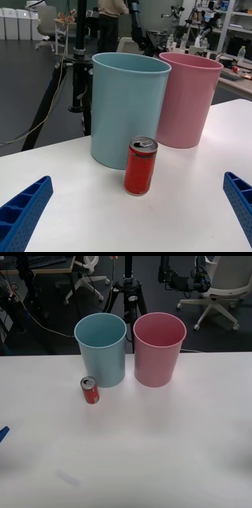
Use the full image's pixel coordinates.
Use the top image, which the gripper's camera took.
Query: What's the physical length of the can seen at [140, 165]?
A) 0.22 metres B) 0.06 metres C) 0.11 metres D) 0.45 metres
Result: C
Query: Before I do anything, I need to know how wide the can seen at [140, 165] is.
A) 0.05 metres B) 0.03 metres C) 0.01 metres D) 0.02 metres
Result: A
